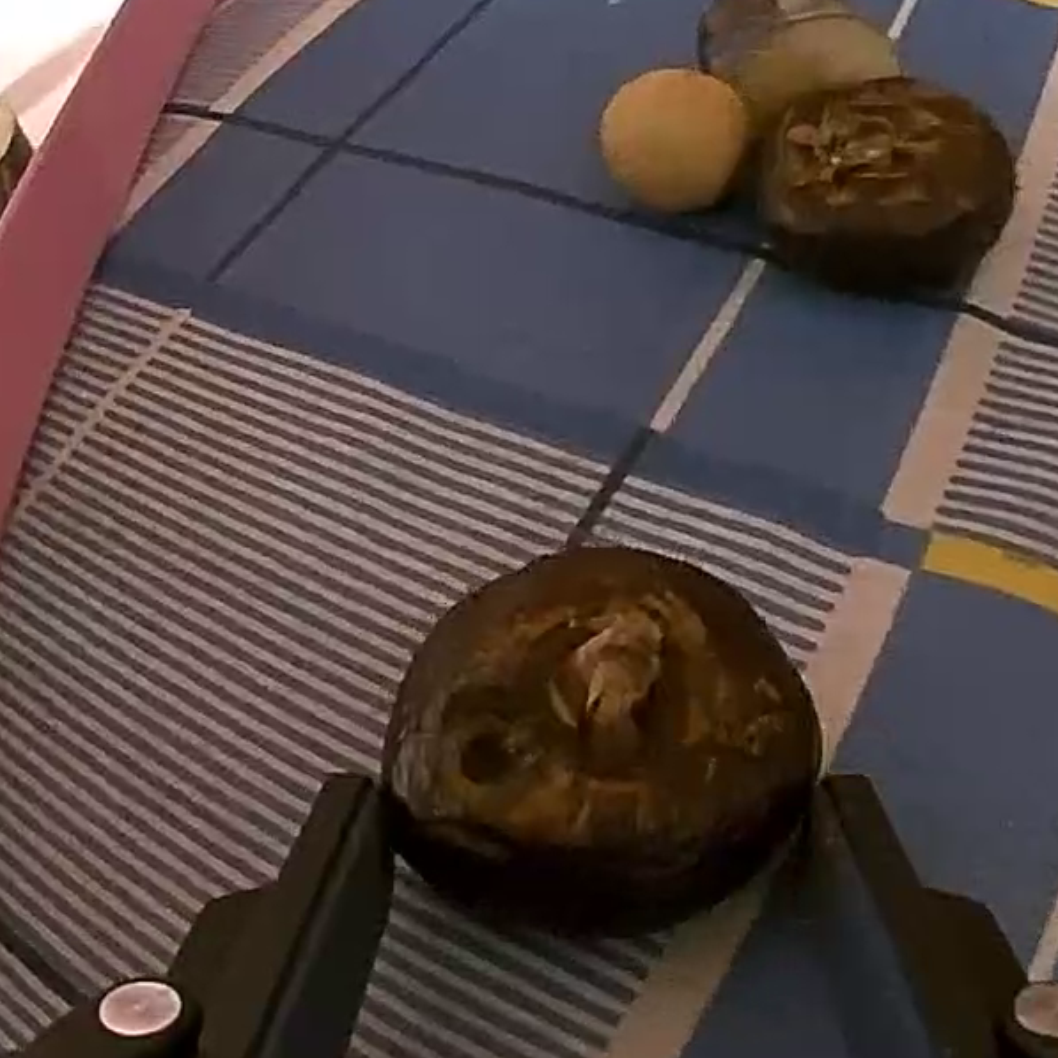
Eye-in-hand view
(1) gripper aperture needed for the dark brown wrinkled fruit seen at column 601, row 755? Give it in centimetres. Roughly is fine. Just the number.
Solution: 4
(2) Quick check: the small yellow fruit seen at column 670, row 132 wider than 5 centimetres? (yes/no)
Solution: No
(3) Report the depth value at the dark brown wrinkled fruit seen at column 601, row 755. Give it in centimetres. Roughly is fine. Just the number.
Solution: 11
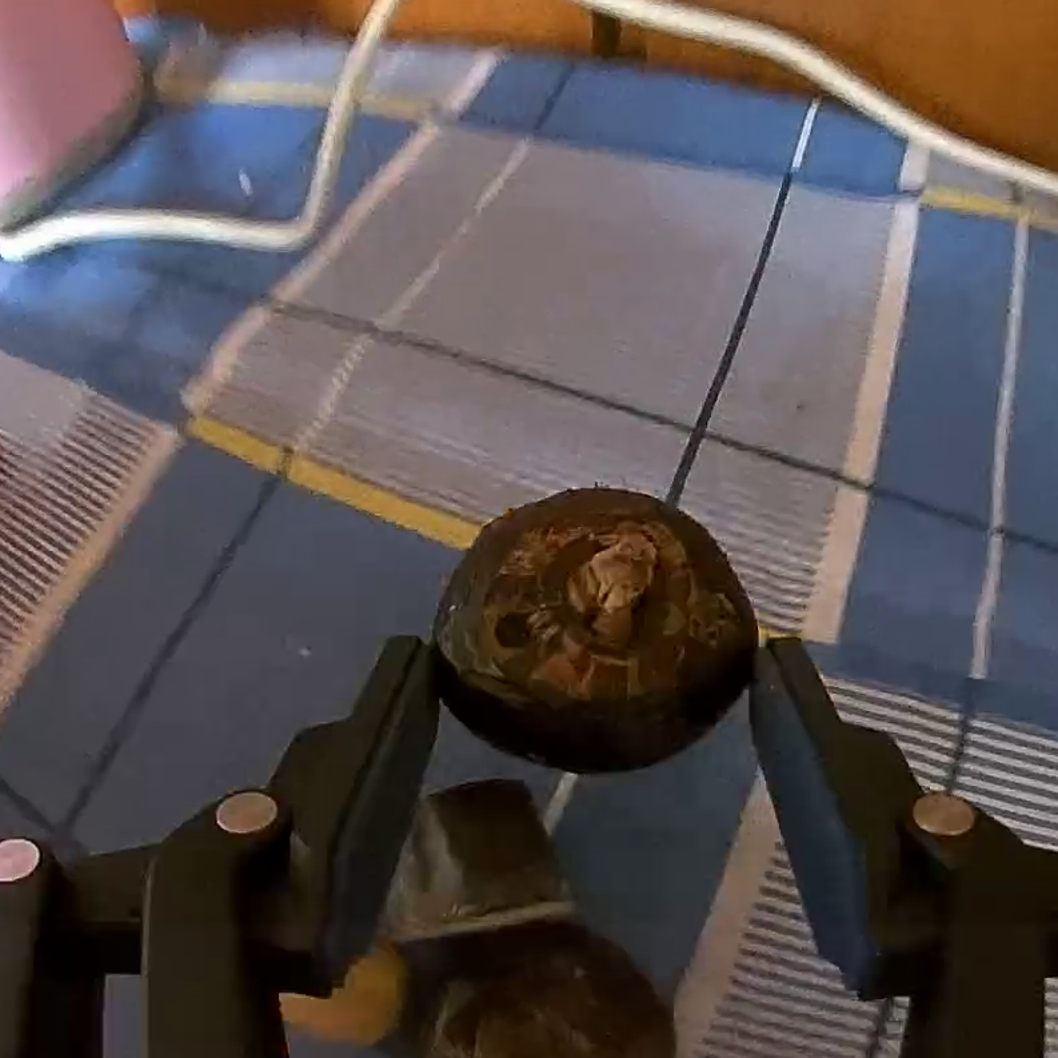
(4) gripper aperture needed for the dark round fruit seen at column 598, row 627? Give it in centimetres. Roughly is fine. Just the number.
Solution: 5
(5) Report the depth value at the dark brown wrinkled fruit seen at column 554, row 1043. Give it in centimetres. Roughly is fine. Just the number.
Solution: 10
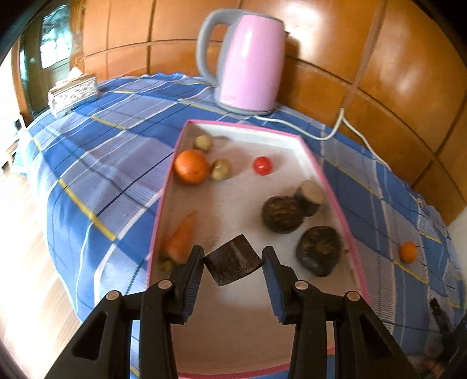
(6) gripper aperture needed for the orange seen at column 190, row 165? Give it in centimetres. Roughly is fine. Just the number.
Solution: 4
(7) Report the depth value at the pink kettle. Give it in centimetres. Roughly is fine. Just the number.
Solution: 27
